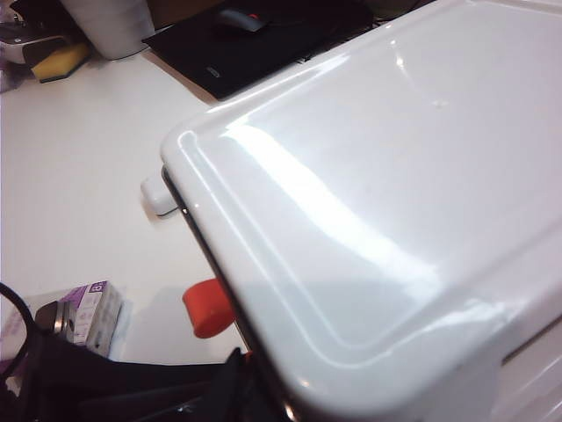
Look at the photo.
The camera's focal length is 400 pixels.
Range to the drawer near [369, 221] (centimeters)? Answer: roughly 10.0 centimeters
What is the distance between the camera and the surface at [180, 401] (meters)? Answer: roughly 0.154 meters
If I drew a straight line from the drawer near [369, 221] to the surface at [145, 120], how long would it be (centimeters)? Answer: roughly 51.3 centimeters
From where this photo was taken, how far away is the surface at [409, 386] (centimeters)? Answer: roughly 7.0 centimeters
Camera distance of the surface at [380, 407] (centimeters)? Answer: roughly 6.9 centimeters
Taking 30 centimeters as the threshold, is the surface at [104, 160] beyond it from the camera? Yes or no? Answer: yes
